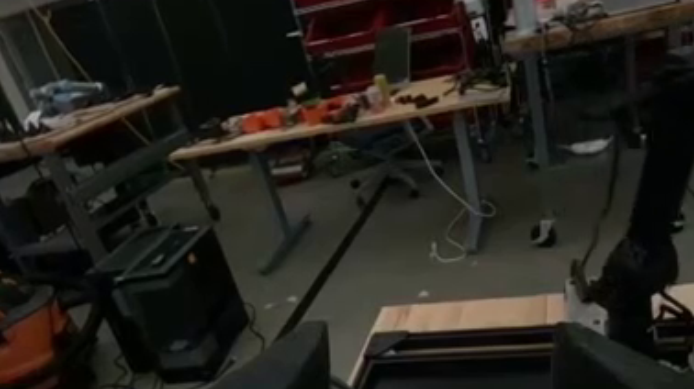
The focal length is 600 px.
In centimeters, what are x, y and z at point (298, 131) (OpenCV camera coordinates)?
(-23.7, -31.0, 305.3)

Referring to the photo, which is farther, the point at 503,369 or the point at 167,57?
the point at 167,57

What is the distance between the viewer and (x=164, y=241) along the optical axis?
278.9 cm

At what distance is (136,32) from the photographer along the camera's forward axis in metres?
5.131

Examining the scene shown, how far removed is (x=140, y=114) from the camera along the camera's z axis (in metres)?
4.184

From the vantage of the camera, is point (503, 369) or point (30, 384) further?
point (30, 384)

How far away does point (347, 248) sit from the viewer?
3493mm

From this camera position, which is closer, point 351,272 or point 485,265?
point 485,265

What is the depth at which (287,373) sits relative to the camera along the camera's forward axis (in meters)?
0.080

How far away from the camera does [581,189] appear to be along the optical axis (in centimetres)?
335.4

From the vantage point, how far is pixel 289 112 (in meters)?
3.303

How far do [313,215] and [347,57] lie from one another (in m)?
1.130

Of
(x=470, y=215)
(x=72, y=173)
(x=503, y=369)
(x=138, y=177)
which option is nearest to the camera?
(x=503, y=369)

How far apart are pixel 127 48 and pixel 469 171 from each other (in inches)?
132.59

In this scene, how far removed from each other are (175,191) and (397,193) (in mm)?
2090

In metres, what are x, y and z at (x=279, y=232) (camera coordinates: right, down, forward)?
(-0.421, 0.247, 3.844)

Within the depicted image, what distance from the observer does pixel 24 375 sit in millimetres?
2614

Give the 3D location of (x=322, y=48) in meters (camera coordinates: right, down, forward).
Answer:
(-0.165, -1.021, 4.344)

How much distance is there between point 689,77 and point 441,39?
370.4cm

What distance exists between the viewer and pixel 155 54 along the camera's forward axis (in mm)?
5112

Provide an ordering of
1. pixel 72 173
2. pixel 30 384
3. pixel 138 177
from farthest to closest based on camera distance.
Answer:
pixel 138 177, pixel 72 173, pixel 30 384

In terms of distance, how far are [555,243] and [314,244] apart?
1.470m

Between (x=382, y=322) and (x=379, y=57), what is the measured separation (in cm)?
279.2
